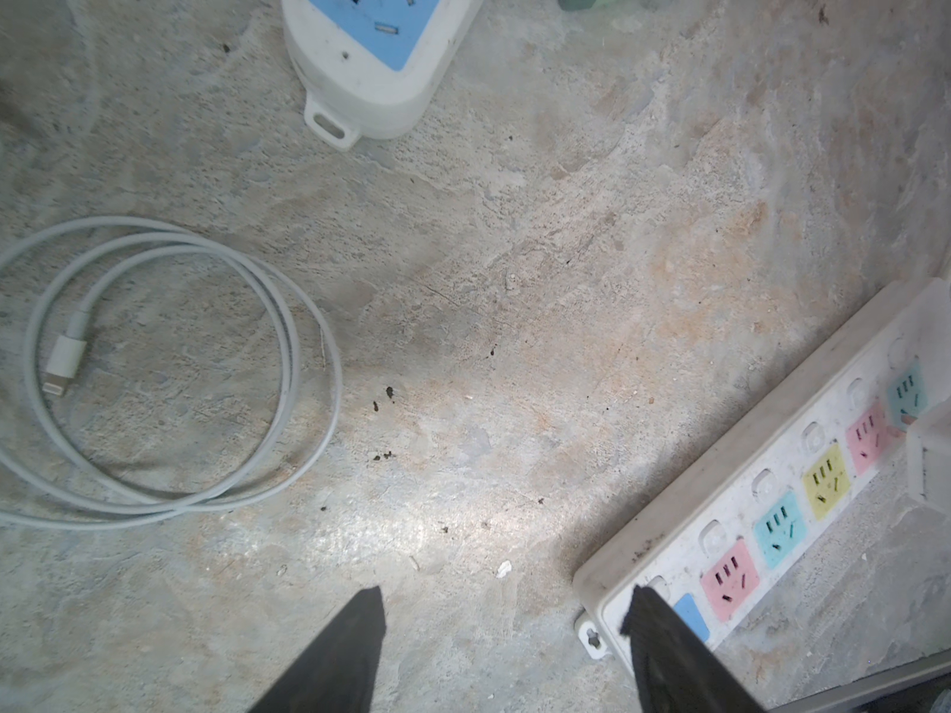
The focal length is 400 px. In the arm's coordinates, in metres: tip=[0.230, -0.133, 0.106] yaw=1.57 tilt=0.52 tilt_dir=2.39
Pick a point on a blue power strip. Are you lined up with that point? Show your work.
Blue power strip: at (386, 25)
Going straight down, the gripper lands at: (434, 470)
Gap right in the image ~ -0.019 m
Gap up in the image ~ 0.155 m
Image right, in the arm's axes = (cos(yaw), sin(yaw)) = (cos(1.57), sin(1.57)) = (0.001, 1.000)
Image up, in the arm's axes = (-sin(yaw), cos(yaw)) = (-1.000, 0.001)
Move = gap right * image right + gap up * image up = -0.019 * (0.001, 1.000) + 0.155 * (-1.000, 0.001) = (-0.155, -0.019) m
Target = tip + move = (0.230, -0.133) + (-0.155, -0.019) = (0.075, -0.152) m
Length of the move = sqrt((-0.155)**2 + (-0.019)**2) = 0.156 m
Lined up (within 0.02 m)? 0.156 >= 0.02, so no
